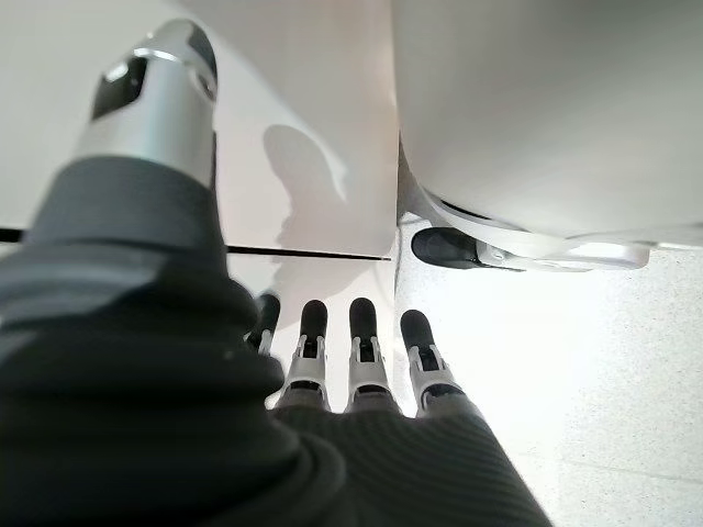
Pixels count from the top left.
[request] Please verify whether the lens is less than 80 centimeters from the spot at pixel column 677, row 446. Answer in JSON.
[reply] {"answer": true}
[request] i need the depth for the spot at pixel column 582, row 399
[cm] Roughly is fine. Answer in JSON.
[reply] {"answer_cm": 51}
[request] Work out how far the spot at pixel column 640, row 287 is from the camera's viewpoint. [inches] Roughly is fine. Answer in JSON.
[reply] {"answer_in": 19}
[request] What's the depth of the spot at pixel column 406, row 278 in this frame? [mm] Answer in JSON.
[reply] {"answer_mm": 570}
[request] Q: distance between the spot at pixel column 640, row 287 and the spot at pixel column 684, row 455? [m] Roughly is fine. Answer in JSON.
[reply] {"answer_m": 0.23}
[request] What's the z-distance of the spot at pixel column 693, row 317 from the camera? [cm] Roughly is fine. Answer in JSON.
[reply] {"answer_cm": 47}
